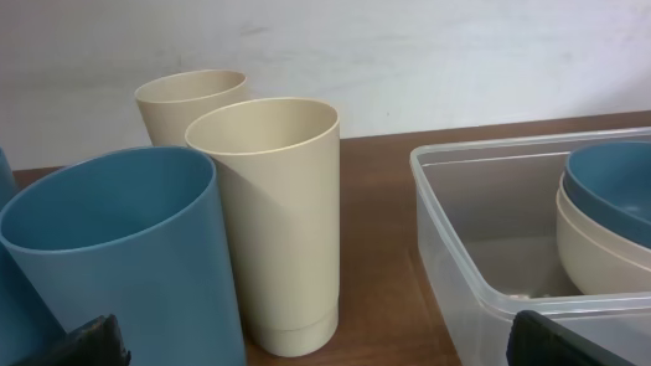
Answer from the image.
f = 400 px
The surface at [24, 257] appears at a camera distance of 14.5 cm.
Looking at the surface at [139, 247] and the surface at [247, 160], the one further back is the surface at [247, 160].
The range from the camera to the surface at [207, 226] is 17.0 cm.
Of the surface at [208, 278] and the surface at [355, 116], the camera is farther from the surface at [355, 116].
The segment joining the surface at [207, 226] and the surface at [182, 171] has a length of 5.7 cm.
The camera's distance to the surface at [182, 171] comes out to 21.5 cm.
